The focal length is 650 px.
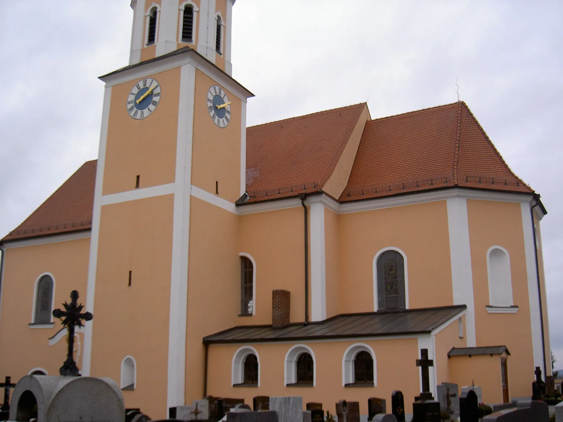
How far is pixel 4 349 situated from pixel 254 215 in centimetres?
1023

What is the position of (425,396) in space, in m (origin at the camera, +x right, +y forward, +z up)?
(2.85, 12.75, -3.67)

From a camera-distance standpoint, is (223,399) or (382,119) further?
(382,119)

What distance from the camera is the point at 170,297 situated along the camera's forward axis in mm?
17318

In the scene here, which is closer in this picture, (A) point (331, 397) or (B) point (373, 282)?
(A) point (331, 397)

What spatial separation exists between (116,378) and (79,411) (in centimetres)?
707

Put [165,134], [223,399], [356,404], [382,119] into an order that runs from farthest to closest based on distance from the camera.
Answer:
[382,119] > [165,134] > [223,399] > [356,404]

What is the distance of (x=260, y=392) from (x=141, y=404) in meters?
3.20

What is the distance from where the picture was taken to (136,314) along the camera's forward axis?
17.8 meters

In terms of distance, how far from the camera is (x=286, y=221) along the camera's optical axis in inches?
756

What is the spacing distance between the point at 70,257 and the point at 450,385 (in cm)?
1344

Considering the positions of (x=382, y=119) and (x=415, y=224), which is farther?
(x=382, y=119)

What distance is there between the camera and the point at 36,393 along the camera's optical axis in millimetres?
10695

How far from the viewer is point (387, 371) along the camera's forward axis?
14.9 m

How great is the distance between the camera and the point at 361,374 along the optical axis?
15.7 m

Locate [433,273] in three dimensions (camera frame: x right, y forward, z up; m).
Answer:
(4.16, 17.68, -1.73)

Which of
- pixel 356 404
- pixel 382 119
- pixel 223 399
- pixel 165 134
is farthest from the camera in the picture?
pixel 382 119

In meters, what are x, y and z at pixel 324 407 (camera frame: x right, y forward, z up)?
(1.03, 15.59, -4.75)

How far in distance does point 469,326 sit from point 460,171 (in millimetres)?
4374

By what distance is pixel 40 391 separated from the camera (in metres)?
10.6

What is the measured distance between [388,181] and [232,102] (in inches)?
224

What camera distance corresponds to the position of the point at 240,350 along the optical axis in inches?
681

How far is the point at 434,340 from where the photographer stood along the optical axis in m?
14.7
